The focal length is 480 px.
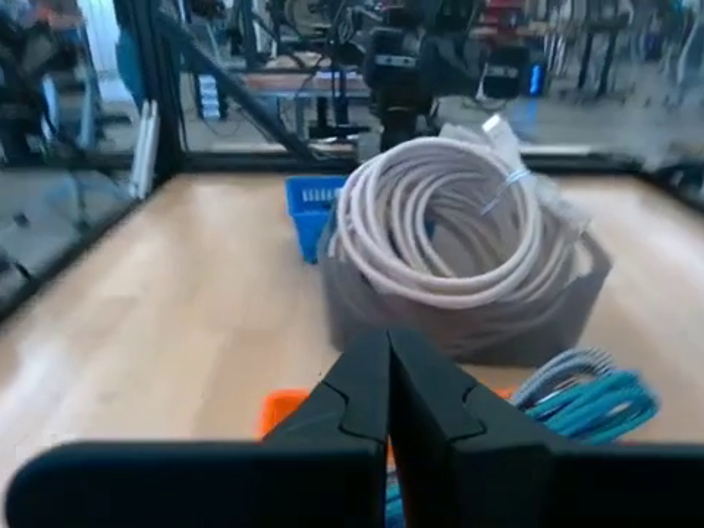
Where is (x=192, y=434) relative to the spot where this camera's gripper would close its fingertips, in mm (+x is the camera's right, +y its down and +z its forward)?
(-104, 85, 176)

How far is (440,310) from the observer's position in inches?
12.28

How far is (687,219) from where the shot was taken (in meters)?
0.585

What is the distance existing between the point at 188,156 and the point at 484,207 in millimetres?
564

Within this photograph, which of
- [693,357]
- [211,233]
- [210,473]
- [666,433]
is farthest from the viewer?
[211,233]

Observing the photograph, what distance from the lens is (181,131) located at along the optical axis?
0.738 metres

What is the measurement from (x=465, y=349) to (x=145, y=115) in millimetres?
594

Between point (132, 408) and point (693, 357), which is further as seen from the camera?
point (693, 357)

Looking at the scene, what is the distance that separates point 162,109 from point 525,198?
0.583m

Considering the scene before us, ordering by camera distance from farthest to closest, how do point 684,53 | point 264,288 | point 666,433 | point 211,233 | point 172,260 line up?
point 684,53
point 211,233
point 172,260
point 264,288
point 666,433

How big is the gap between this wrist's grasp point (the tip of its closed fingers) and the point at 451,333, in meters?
0.229

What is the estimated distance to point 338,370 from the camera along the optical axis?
0.265 feet

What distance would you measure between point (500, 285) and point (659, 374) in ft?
0.463

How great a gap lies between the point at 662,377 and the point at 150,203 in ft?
1.962

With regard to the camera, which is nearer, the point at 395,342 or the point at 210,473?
the point at 210,473

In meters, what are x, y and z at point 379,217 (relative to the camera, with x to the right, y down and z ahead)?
(0.019, -0.032, 0.337)

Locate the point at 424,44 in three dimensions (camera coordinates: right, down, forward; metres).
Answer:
(0.079, -0.240, 0.523)

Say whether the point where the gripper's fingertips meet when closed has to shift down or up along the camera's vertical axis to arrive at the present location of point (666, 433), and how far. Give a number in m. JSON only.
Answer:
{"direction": "down", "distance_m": 0.084}

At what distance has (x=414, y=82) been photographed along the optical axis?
54.6 centimetres

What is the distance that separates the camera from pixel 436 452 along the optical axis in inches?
2.64

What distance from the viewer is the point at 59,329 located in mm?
379

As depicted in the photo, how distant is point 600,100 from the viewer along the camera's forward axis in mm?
5134

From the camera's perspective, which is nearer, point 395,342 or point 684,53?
point 395,342

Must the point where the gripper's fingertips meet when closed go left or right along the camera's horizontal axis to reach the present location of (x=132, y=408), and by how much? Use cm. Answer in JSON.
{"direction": "left", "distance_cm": 15.0}

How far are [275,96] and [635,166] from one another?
4.834 feet

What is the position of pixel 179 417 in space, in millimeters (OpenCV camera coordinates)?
(-108, 96, 298)

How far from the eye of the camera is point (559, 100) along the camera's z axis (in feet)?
17.146
